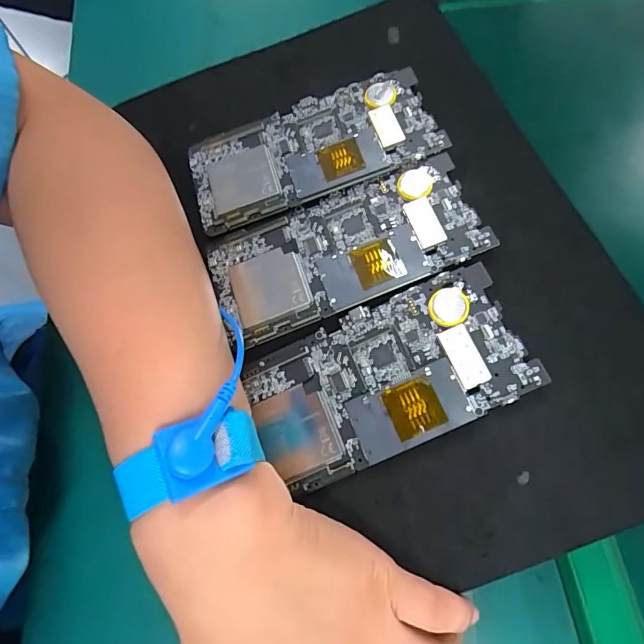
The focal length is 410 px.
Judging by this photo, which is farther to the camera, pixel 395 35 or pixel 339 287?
pixel 395 35

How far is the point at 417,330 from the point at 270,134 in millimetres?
156

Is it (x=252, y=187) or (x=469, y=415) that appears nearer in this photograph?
(x=469, y=415)

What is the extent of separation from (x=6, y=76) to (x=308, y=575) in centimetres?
24.4

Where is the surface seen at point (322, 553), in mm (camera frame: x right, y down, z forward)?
(1, 96, 180)

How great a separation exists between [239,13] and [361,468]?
38.81 inches

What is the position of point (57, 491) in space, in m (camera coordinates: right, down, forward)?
(-0.156, 0.099, 0.262)

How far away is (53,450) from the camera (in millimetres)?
263

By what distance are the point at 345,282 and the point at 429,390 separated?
0.234 feet

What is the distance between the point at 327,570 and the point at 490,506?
0.082 m

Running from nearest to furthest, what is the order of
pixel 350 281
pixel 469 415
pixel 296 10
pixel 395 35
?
pixel 469 415 → pixel 350 281 → pixel 395 35 → pixel 296 10

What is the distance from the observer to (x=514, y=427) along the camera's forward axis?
0.653 feet

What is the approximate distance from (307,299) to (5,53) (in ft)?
0.570

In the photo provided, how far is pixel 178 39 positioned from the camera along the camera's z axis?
0.937 metres

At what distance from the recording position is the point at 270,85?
10.71 inches

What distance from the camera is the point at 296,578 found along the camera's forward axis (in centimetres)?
17.1

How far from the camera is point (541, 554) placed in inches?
7.50

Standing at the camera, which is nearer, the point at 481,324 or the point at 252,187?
the point at 481,324

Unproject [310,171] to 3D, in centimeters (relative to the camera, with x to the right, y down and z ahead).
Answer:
(-0.6, -9.2, 24.4)

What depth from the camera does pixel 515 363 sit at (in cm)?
20.0

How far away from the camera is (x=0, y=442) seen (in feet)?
0.658

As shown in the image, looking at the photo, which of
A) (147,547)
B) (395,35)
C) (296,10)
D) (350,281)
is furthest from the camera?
(296,10)

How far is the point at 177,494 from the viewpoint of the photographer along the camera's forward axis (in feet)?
0.512
